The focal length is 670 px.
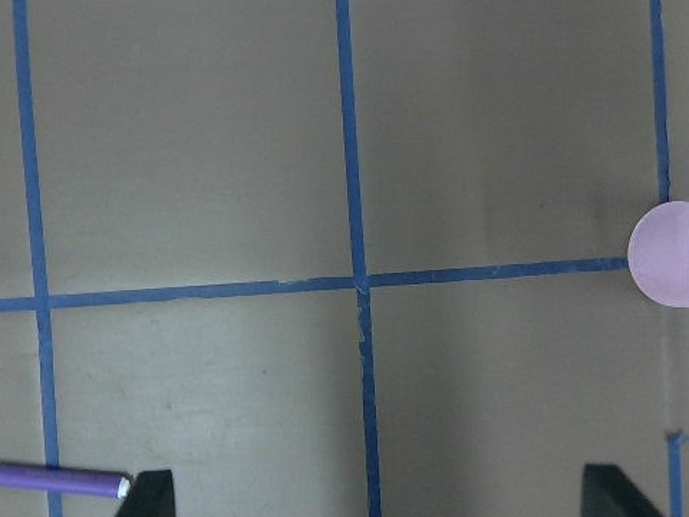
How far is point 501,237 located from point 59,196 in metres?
0.34

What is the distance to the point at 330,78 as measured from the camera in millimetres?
502

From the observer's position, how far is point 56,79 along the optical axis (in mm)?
483

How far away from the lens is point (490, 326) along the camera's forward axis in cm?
52.1

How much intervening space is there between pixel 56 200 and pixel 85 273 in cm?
5.8

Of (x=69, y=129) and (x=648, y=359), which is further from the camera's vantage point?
(x=648, y=359)

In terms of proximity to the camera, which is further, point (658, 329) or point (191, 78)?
point (658, 329)

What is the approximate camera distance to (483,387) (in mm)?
523

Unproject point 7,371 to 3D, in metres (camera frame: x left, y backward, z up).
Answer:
(0.251, -0.490, -0.084)

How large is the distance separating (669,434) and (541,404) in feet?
0.35

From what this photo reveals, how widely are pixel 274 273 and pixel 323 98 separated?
0.453 ft

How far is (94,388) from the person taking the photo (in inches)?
19.52

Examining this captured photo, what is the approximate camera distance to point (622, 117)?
1.714ft

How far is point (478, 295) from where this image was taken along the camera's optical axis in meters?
0.52

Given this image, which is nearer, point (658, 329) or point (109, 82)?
point (109, 82)

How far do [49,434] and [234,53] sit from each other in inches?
12.49

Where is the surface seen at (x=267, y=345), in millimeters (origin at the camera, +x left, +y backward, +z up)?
(59, -506, -66)

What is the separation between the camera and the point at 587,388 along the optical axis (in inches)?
20.86

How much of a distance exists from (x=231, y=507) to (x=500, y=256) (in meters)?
0.28

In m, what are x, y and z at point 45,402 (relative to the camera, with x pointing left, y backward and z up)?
(0.224, -0.493, -0.108)

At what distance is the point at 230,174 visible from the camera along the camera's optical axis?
19.61 inches
